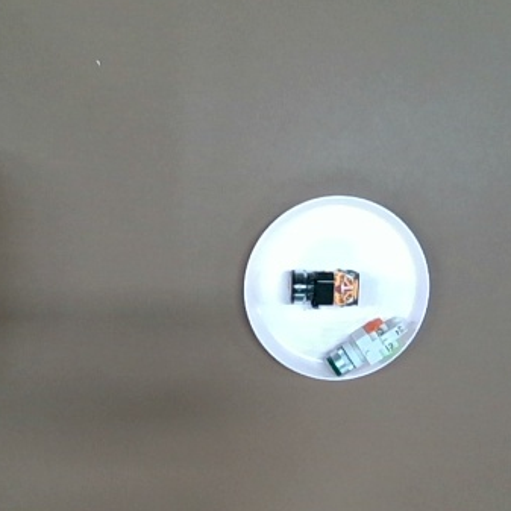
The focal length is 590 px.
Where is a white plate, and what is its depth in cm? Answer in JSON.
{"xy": [332, 232], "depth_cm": 58.7}
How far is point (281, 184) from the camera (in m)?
0.58
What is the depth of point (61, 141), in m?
0.58
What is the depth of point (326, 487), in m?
0.64
